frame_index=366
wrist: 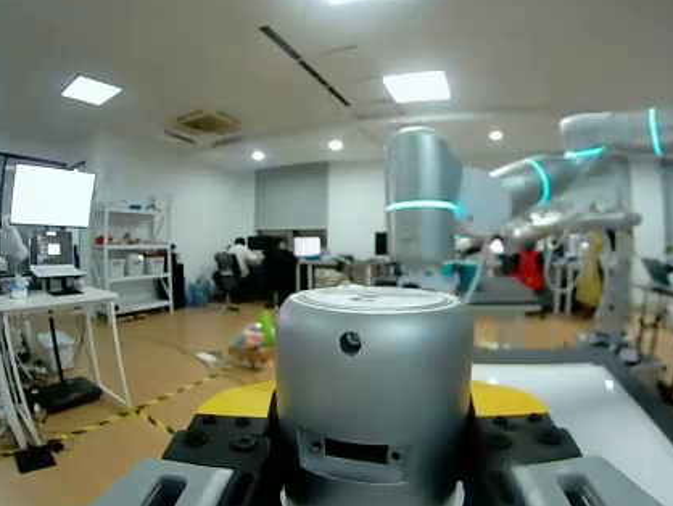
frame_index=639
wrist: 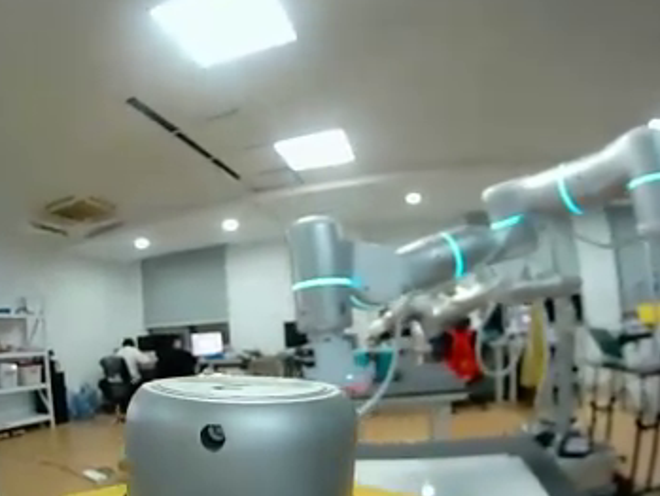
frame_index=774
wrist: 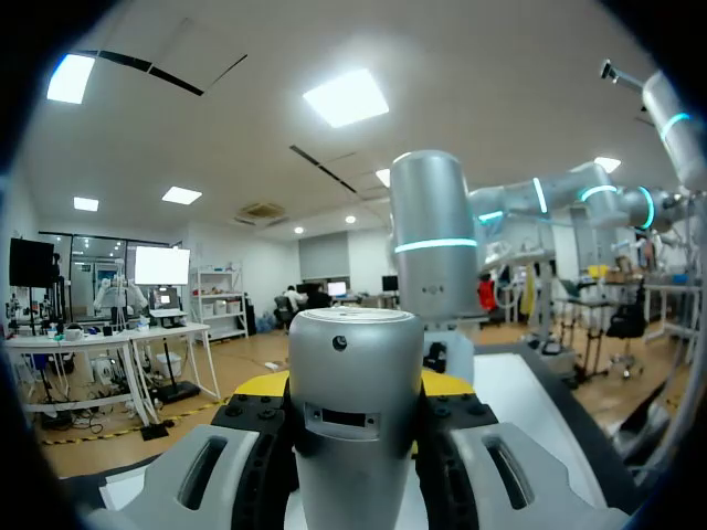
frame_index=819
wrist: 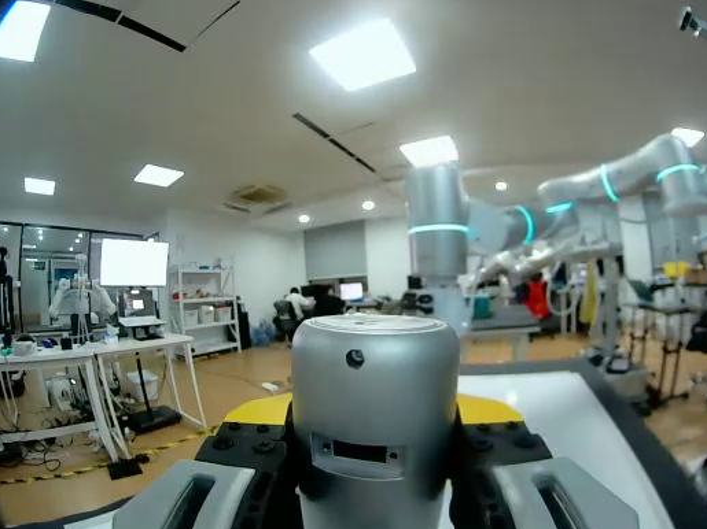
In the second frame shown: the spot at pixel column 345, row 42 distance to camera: 2.2 m.
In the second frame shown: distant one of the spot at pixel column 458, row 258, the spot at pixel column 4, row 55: The spot at pixel column 4, row 55.
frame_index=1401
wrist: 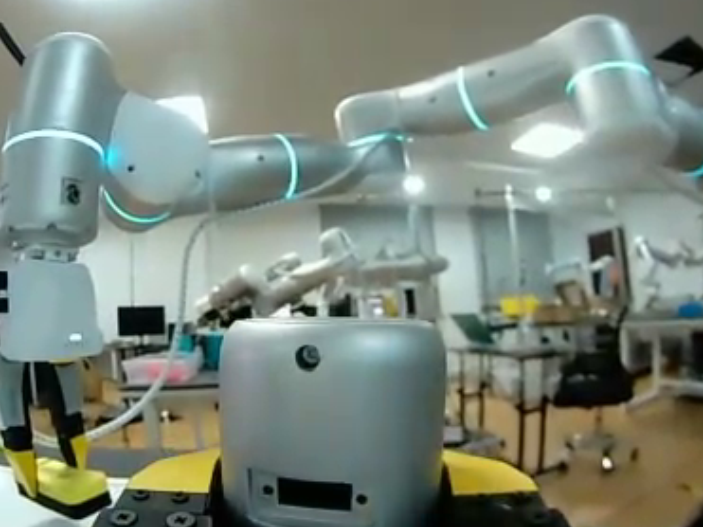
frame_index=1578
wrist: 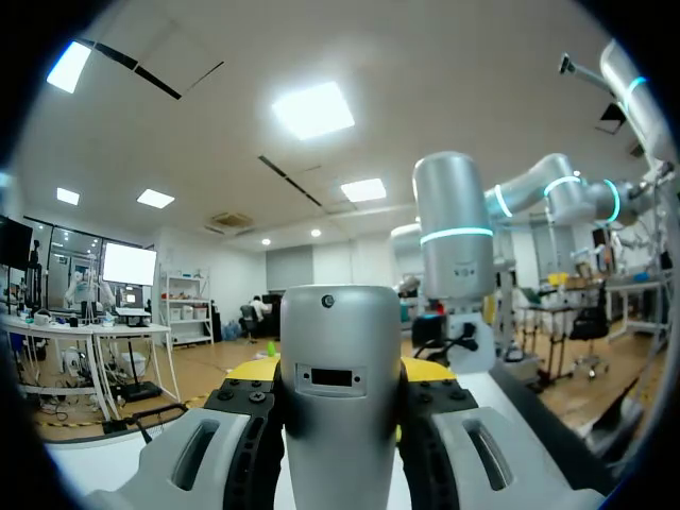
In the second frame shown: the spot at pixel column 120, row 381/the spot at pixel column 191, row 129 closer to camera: The spot at pixel column 191, row 129.
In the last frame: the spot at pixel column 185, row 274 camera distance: 3.9 m.
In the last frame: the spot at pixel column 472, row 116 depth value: 1.7 m.
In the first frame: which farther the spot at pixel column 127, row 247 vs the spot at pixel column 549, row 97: The spot at pixel column 127, row 247.
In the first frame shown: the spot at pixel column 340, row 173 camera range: 5.3 m.
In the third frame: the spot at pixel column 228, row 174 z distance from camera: 2.7 m.
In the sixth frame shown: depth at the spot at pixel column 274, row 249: 5.8 m.
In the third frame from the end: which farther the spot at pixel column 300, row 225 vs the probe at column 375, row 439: The spot at pixel column 300, row 225.
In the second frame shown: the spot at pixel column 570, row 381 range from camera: 2.0 m.
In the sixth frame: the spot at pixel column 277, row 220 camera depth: 4.4 m.
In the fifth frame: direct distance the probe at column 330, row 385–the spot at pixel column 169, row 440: 3.3 m.
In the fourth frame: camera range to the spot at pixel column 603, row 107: 1.8 m.
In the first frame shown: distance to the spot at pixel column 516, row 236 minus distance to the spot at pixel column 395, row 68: -1.3 m.
